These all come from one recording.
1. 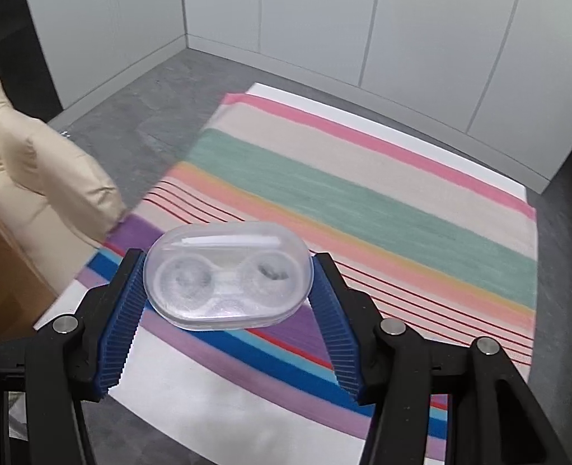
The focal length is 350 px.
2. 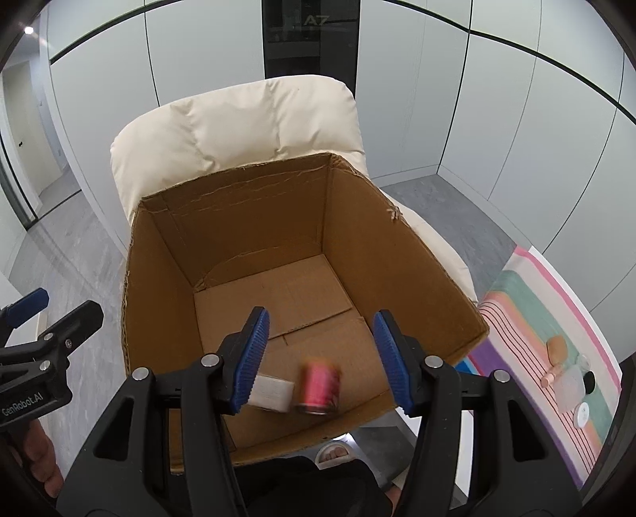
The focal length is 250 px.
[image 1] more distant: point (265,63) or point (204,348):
point (265,63)
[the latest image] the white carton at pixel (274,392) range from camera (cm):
26.7
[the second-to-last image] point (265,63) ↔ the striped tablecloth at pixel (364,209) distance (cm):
118.1
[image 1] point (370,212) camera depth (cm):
45.6
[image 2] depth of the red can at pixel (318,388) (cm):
28.2
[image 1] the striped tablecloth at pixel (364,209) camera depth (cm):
45.8
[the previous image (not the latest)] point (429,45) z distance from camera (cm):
99.9
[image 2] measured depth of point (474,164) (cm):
119.3
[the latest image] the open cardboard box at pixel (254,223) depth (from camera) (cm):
37.0
